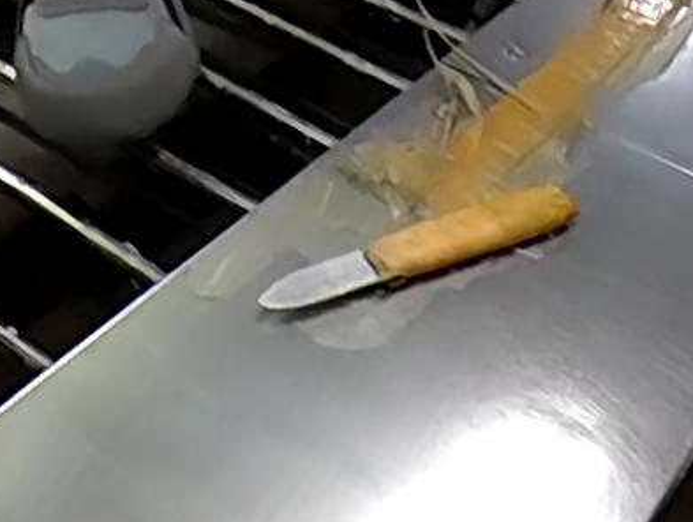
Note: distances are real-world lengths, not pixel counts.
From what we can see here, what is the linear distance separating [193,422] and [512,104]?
26.5 cm

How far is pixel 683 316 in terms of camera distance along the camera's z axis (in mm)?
476

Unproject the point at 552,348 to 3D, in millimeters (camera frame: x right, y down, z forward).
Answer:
(91, 39, 457)

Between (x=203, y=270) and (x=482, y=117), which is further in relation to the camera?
(x=482, y=117)

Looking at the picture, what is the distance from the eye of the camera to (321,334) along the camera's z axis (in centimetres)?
46.4

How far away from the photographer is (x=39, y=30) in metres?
0.578

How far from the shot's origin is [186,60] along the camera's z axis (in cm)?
59.8

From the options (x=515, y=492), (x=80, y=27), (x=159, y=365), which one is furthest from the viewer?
(x=80, y=27)

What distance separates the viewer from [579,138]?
1.823ft

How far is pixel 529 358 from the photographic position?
0.451 metres

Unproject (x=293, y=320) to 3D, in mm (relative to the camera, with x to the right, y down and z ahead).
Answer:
(-23, 26, 466)

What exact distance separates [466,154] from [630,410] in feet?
0.572

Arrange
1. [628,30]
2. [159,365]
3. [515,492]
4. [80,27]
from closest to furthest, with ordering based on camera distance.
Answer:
[515,492] < [159,365] < [80,27] < [628,30]

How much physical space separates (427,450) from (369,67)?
0.313 m

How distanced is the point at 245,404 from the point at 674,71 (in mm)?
359

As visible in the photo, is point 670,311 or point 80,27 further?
point 80,27

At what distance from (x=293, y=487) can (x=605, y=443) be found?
127mm

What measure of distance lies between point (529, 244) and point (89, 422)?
219mm

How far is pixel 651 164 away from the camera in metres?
0.547

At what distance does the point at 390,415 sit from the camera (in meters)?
0.432

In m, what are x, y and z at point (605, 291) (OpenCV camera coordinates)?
(0.122, 0.015, 0.484)

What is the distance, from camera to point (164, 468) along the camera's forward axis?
0.411m

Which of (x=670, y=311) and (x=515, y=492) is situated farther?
(x=670, y=311)
